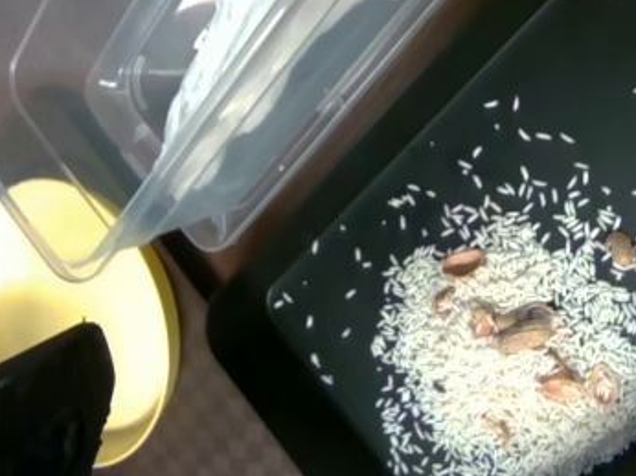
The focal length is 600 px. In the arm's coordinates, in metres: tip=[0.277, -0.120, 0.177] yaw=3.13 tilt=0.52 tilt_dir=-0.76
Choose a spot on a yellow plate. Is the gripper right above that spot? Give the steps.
Yellow plate: pixel (24, 304)
Spot straight below the gripper: (559, 207)
Offset right in the image ≈ -0.357 m
Offset up in the image ≈ -0.092 m
Image right, in the arm's axes = (cos(yaw), sin(yaw)) = (cos(3.13), sin(3.13)) = (-1.000, 0.012)
Image up, in the arm's axes = (-sin(yaw), cos(yaw)) = (-0.012, -1.000)
Move = offset right × image right + offset up × image up = -0.357 × (-1.000, 0.012) + (-0.092) × (-0.012, -1.000) = (0.358, 0.088) m
New position = tip + move = (0.277, -0.120) + (0.358, 0.088) = (0.635, -0.032) m
Distance to move = √(0.358² + 0.088²) = 0.369 m
Lined up (within 0.02 m)? 0.369 ≥ 0.02, so no
